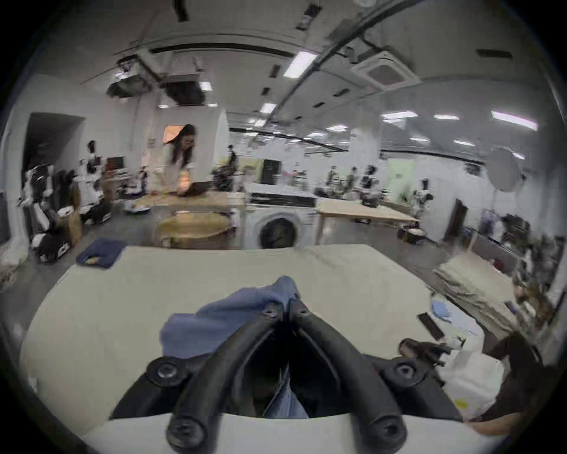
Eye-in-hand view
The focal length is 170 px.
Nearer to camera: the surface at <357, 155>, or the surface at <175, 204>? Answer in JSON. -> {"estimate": "surface at <175, 204>"}
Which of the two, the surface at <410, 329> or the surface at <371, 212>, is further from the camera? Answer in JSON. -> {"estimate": "surface at <371, 212>"}
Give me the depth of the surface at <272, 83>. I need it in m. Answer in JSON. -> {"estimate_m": 5.77}
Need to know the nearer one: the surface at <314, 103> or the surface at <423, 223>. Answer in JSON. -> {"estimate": "surface at <423, 223>"}
